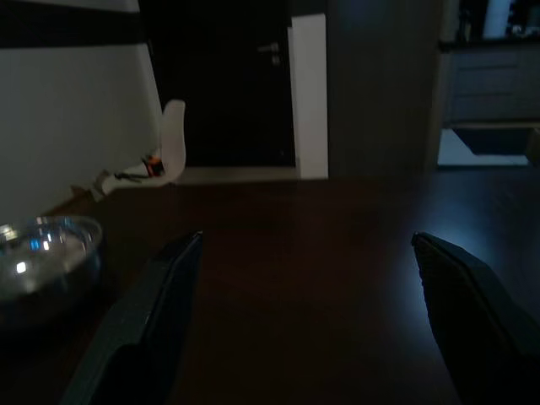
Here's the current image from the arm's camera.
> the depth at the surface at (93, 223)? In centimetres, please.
38.8 cm.
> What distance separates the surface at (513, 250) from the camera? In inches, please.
14.5 in.
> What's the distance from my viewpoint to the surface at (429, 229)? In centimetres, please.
41.8 cm.
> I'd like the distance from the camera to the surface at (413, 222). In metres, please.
0.436 m.
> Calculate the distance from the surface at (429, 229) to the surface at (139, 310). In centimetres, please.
41.1 cm.
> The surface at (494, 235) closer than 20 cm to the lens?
No.
